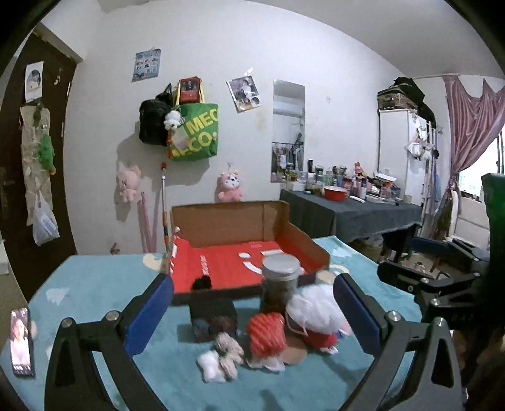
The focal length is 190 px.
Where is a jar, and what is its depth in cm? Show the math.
Pixel: (281, 270)
Opposite edges: (262, 282), (297, 284)
Apparent size = sqrt((297 - 262)^2 + (284 - 282)^2) = 35 px
Physical size ≈ 5.2 cm
Distance = focal length * physical size / apparent size = 190 * 5.2 / 35 = 28.2 cm
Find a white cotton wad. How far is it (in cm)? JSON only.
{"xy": [314, 309], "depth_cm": 24.2}
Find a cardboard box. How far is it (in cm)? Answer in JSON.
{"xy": [221, 240], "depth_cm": 59.5}
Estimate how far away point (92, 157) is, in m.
1.023
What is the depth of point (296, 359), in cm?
22.5
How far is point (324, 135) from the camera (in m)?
1.518
